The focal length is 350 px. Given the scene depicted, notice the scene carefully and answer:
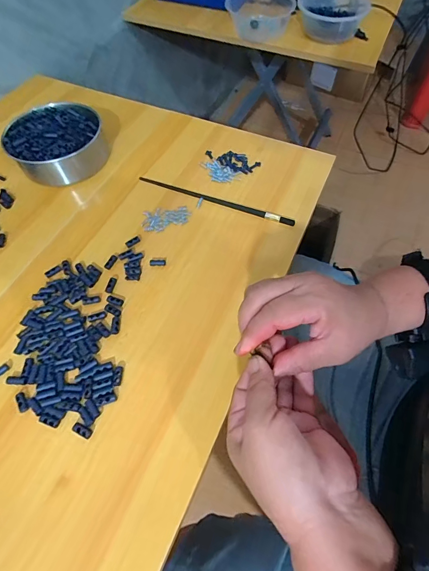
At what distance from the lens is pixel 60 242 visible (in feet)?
1.494

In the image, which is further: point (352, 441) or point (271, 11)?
point (271, 11)

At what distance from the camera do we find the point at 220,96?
1.186 metres

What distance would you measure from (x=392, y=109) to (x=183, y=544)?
4.048 feet

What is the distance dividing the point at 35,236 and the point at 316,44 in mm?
596

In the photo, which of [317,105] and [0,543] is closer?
[0,543]

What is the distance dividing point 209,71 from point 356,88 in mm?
511

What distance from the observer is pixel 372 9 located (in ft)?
1.913

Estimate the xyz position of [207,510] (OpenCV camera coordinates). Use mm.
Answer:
(-4, 254, 436)

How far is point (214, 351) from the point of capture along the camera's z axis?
372 millimetres

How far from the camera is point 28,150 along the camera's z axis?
47.3 centimetres

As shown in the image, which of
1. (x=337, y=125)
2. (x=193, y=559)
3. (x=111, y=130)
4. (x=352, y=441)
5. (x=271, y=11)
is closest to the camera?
(x=193, y=559)

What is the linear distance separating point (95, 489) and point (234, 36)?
0.752 meters

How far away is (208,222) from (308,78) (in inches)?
39.81

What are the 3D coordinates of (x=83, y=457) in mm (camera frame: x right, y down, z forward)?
(-112, 148, 342)

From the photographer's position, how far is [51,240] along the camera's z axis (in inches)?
18.02

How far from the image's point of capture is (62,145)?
0.483 m

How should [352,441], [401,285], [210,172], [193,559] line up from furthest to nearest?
1. [210,172]
2. [352,441]
3. [193,559]
4. [401,285]

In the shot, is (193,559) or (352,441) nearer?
(193,559)

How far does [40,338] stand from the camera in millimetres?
394

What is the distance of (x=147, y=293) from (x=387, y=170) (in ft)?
3.138

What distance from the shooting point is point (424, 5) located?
0.864m

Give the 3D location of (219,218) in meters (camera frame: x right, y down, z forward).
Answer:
(0.009, -0.090, 0.452)
